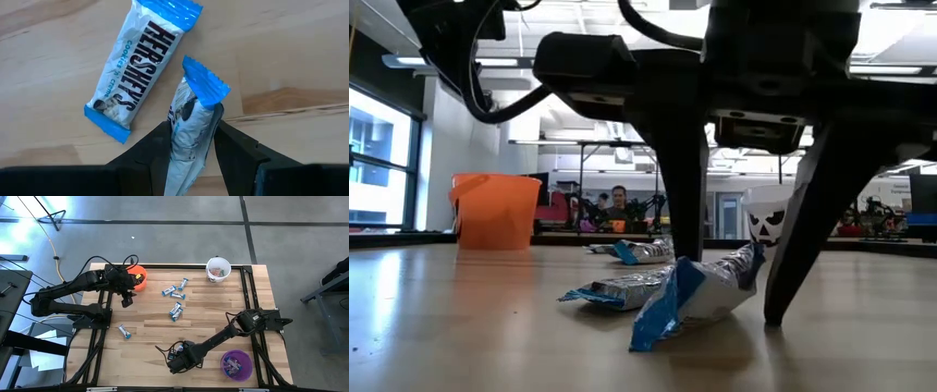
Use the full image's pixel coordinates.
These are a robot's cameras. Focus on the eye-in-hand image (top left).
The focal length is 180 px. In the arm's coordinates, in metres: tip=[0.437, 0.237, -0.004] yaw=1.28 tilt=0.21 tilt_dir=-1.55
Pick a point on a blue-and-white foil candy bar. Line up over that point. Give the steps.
Blue-and-white foil candy bar: at (192, 117)
Where the gripper would land: (195, 128)
Gap right in the picture ≈ 0.000 m
Gap up in the picture ≈ 0.018 m
Picture right, in the arm's axes = (cos(yaw), sin(yaw)) = (cos(1.28), sin(1.28)) = (0.287, 0.958)
Picture up, in the arm's axes = (-sin(yaw), cos(yaw)) = (-0.958, 0.287)
Move = gap right × picture right + gap up × picture up = 0.000 × (0.287, 0.958) + 0.018 × (-0.958, 0.287) = (-0.017, 0.005) m
New position = tip + move = (0.437, 0.237) + (-0.017, 0.005) = (0.420, 0.242) m
Distance to move = √((-0.017)² + 0.005²) = 0.018 m
Already lined up (within 0.02 m)? 0.018 < 0.02, so yes
